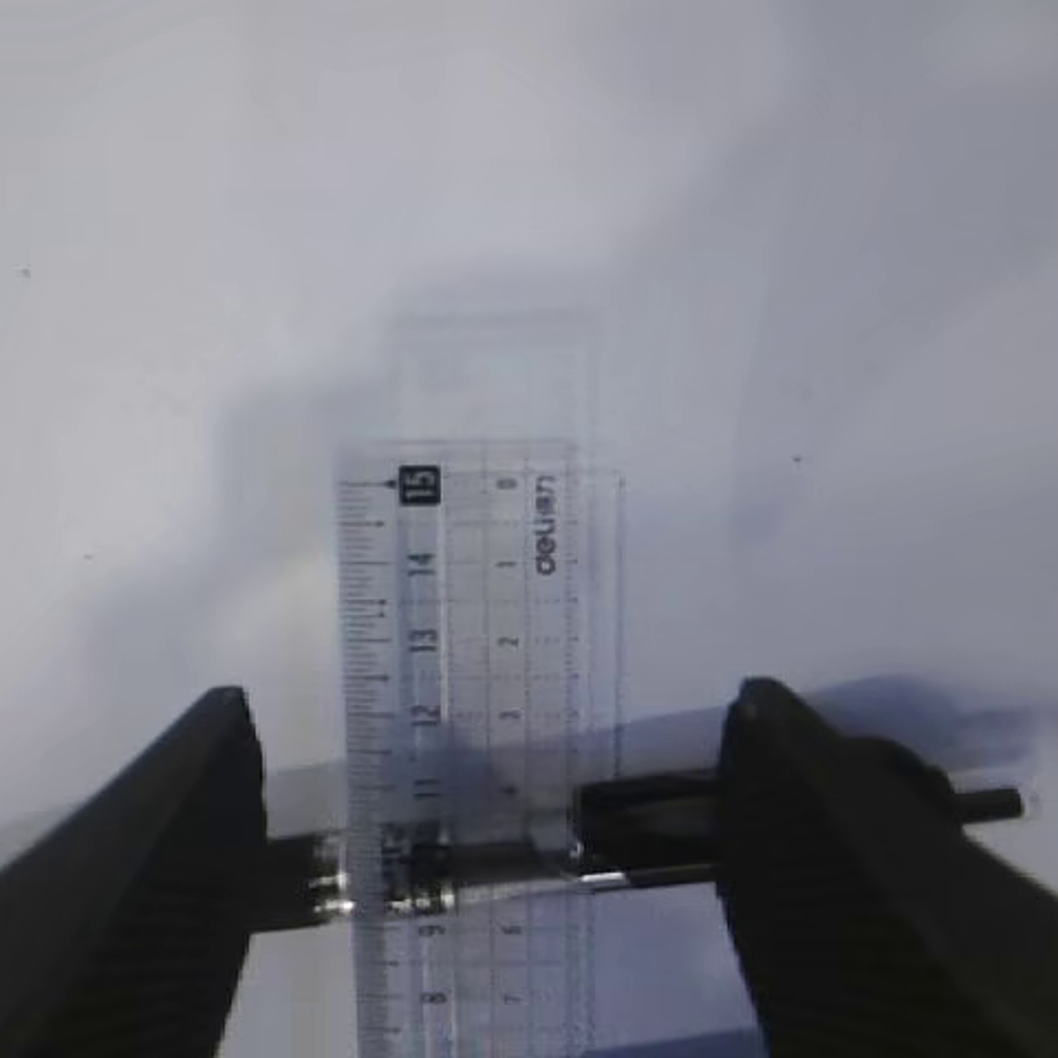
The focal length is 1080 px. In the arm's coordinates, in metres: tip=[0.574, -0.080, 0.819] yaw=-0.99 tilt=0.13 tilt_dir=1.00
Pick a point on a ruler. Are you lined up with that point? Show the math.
Ruler: at (472, 545)
Where the gripper would land: (489, 620)
Gap right in the image ≈ -0.002 m
Gap up in the image ≈ 0.010 m
Image right, in the arm's axes = (cos(yaw), sin(yaw)) = (cos(-0.99), sin(-0.99)) = (0.549, -0.836)
Image up, in the arm's axes = (-sin(yaw), cos(yaw)) = (0.836, 0.549)
Move = gap right * image right + gap up * image up = -0.002 * (0.549, -0.836) + 0.010 * (0.836, 0.549) = (0.007, 0.007) m
New position = tip + move = (0.574, -0.080) + (0.007, 0.007) = (0.581, -0.073) m
Distance to move = sqrt(0.007^2 + 0.007^2) = 0.010 m
Lined up (within 0.02 m)? 0.010 < 0.02, so yes
